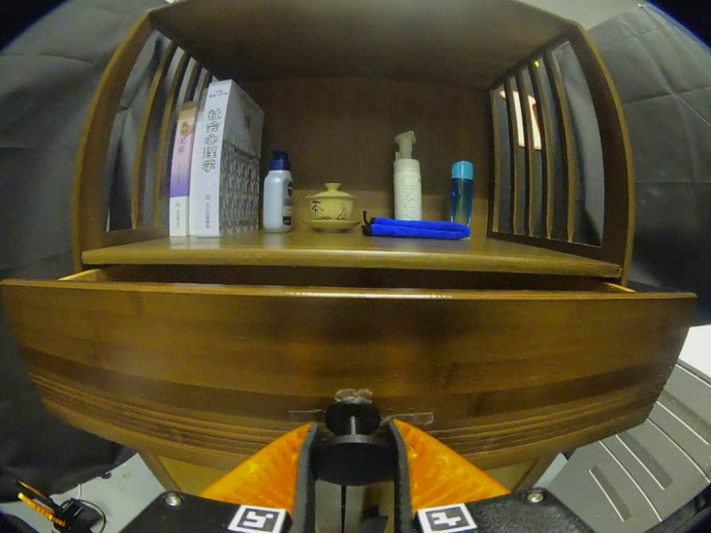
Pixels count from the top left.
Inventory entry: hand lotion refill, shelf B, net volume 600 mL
### the depth at the point at (302, 78)?
The depth is 51.9cm.

### What's the distance from my viewpoint to the point at (443, 416)?
Roughly 15.3cm from the viewpoint.

### Quick one: depth of the point at (370, 181)?
Its depth is about 55.8cm.

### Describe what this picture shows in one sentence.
A gripper with orange fingers is at the knob of a slightly open wooden drawer, beneath a shelf holding books, bottles, a lidded cup and a blue folded item.

### From where this photo was taken, how far away is the point at (343, 253)?
It's roughly 23.2cm from the lens.

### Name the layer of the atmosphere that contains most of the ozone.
The stratosphere

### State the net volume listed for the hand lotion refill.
The listed net volume is 600 mL.

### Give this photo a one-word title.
Cabinet

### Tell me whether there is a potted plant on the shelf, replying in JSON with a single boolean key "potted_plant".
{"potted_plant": false}

